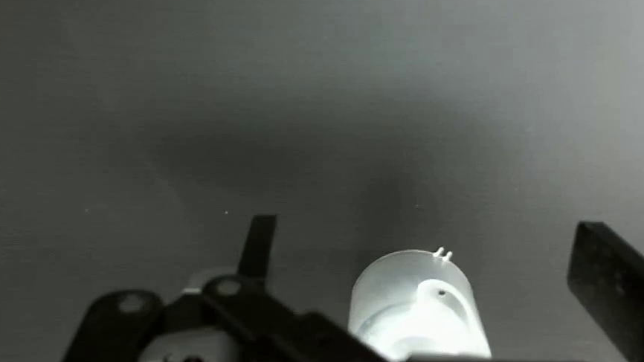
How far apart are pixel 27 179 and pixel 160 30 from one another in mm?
104

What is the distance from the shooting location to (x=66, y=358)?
3.65 inches

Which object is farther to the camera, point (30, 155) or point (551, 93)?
point (30, 155)

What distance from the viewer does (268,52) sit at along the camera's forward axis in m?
0.243

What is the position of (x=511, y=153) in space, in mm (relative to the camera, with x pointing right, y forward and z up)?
(85, 245, 12)

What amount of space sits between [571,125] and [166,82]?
0.601ft

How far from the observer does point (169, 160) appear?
0.263 m

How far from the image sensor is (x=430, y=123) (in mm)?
245

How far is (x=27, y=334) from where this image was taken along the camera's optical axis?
0.983ft

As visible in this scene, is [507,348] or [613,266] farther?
[507,348]

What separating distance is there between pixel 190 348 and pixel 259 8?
0.547 feet

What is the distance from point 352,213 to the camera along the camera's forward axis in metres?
0.261

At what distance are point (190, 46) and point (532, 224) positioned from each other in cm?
17.7

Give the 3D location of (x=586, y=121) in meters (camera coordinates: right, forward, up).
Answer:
(0.116, 0.238, 0.026)

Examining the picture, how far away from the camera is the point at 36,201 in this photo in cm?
27.6

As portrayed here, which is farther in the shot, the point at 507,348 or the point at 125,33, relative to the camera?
the point at 507,348

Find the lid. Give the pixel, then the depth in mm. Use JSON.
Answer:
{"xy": [397, 292], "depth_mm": 230}

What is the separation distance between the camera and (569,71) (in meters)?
0.232
